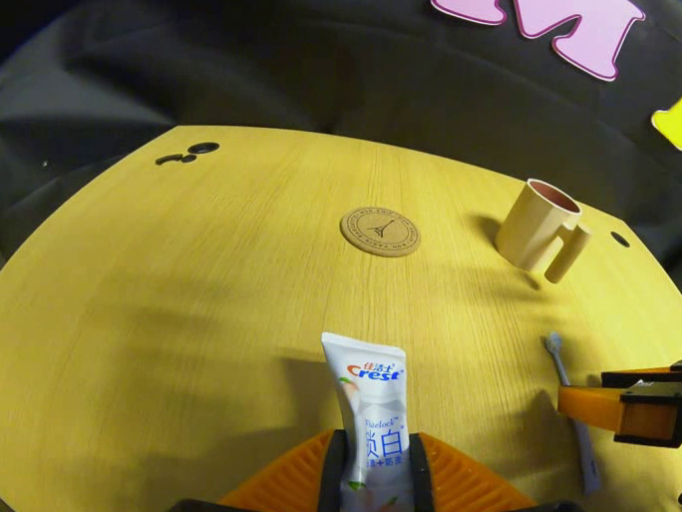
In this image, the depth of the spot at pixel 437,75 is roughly forty-three centimetres.
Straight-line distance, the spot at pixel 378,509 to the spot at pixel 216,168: forty-six centimetres.
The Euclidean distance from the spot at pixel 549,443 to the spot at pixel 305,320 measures twenty-three centimetres.
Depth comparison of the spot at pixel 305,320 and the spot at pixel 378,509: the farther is the spot at pixel 305,320.
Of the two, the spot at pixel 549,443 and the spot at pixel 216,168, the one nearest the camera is the spot at pixel 549,443.
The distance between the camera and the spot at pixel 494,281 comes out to thirty-one centimetres.
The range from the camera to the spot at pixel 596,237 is forty-six centimetres.
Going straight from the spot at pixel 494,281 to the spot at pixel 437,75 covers forty centimetres.
